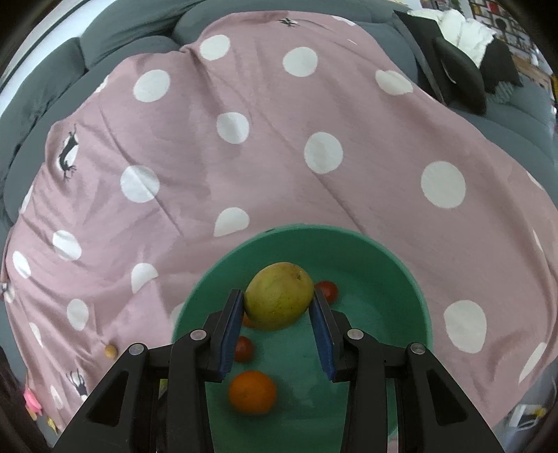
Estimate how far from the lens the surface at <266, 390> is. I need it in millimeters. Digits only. 149
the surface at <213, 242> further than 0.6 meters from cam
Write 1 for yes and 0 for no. 0
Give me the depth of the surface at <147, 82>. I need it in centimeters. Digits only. 23.9
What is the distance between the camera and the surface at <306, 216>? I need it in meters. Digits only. 0.327
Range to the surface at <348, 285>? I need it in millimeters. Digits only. 205
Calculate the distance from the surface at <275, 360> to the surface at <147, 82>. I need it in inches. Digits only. 17.6
